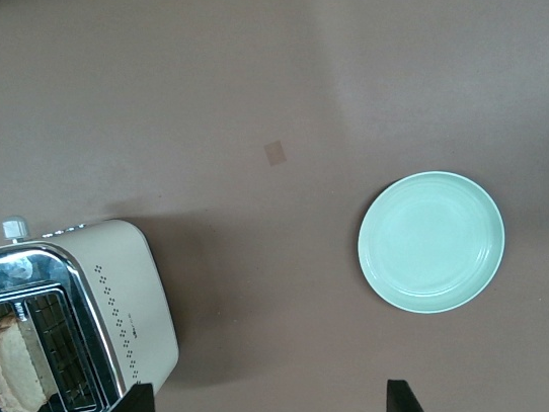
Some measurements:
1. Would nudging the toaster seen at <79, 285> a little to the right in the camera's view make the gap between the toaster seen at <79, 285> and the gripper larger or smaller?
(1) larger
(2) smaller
(2) smaller
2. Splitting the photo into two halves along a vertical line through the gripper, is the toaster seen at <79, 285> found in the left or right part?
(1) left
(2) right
(1) left
